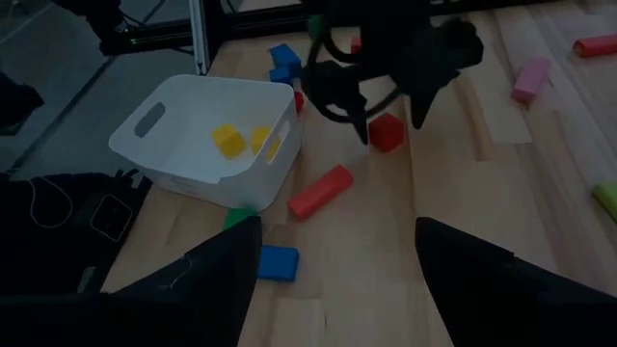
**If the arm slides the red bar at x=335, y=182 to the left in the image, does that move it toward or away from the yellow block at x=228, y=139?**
toward

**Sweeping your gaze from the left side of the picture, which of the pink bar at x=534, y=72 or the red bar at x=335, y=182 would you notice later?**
the pink bar

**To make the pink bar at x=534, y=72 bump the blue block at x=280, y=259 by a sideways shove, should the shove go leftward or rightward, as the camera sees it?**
leftward

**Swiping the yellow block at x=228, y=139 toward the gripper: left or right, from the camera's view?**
right

